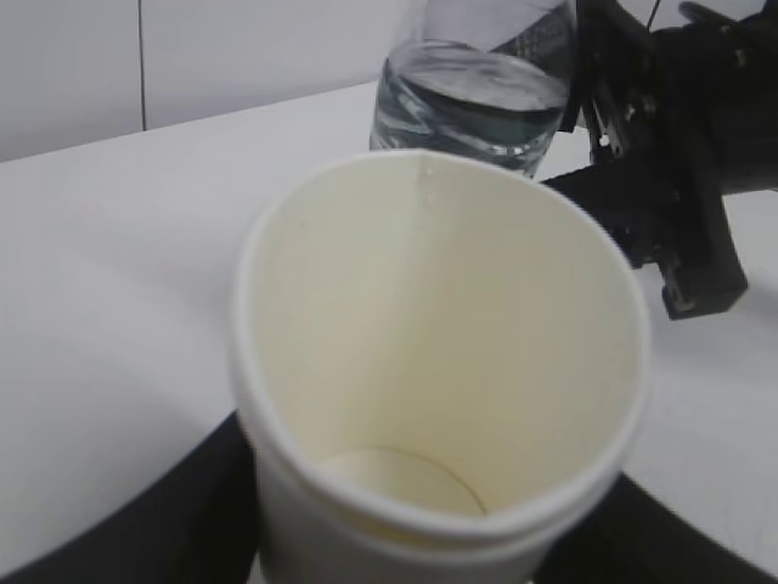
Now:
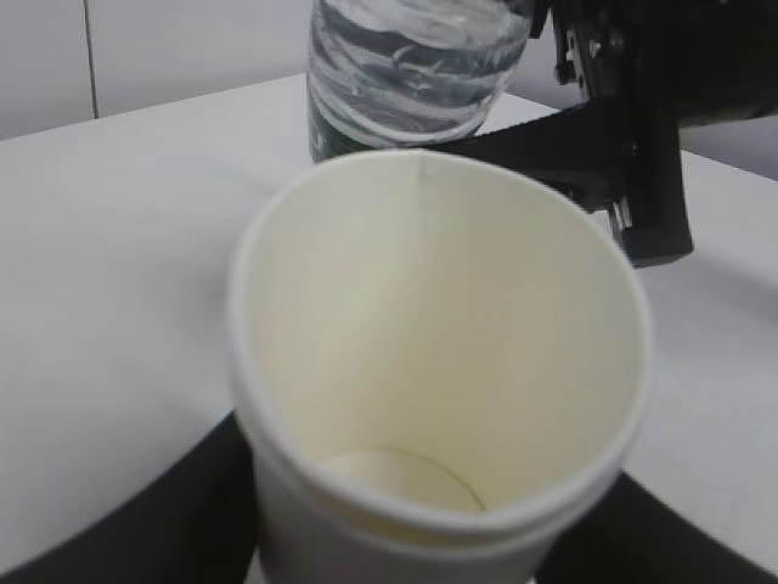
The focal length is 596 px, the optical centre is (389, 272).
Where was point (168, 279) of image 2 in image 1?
[223, 280]
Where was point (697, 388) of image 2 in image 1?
[728, 393]
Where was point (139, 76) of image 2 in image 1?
[184, 90]
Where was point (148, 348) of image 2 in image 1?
[211, 342]
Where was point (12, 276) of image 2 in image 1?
[82, 274]
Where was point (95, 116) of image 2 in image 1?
[142, 127]
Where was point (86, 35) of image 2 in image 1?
[138, 51]
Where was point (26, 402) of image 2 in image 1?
[104, 388]
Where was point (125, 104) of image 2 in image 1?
[171, 116]
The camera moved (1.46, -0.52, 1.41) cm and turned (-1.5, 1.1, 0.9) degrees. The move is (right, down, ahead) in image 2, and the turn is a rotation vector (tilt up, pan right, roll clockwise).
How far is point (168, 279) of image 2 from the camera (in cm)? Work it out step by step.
Same point in image 1: (223, 280)
Lens distortion: small
Corrected for the turn = (223, 280) rotated by (1.5, -1.1, -0.9) degrees = (211, 267)
Shift in x = 211 - 168 = 43 px
Pixels from centre = 211 - 389 = -178 px
Depth = (focal length × move right - pixels from centre × move ahead) / shift = (596 × 1.46 - (-178) × 1.41) / 43 = (870.16 - (-250.98)) / 43 = 1121.14 / 43 = 26.1 cm
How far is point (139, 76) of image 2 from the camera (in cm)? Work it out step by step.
Same point in image 1: (184, 90)
Lens distortion: small
Corrected for the turn = (184, 90) rotated by (1.5, -1.1, -0.9) degrees = (166, 75)
Shift in x = 166 - 139 = 27 px
Pixels from centre = 166 - 389 = -223 px
Depth = (focal length × move right - pixels from centre × move ahead) / shift = (596 × 1.46 - (-223) × 1.41) / 27 = (870.16 - (-314.43)) / 27 = 1184.59 / 27 = 43.9 cm
